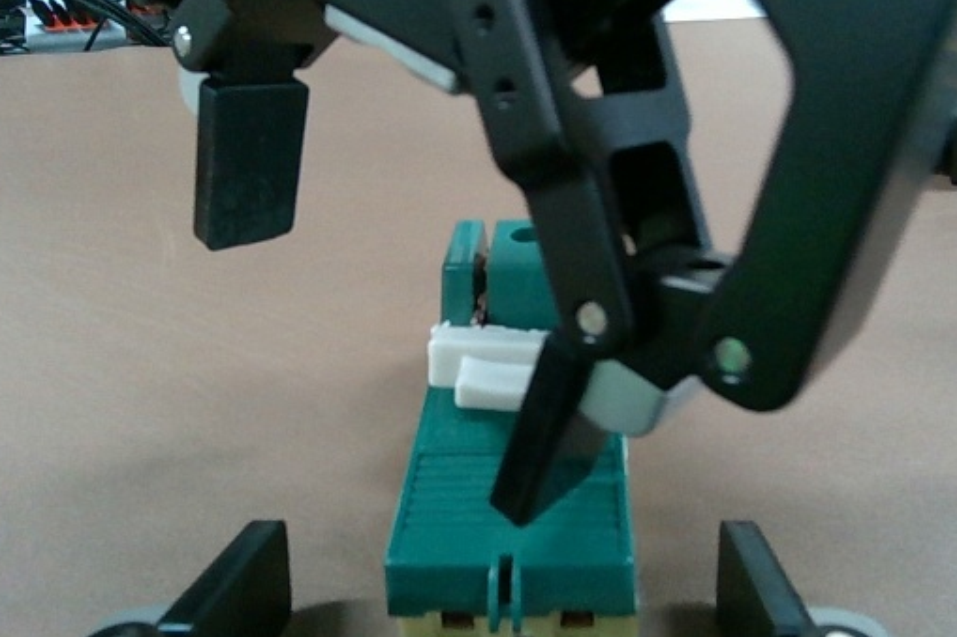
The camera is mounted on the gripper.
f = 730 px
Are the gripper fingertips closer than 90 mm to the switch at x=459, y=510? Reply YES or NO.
YES

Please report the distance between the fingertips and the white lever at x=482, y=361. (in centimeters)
5.2

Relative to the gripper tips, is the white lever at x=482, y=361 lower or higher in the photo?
higher

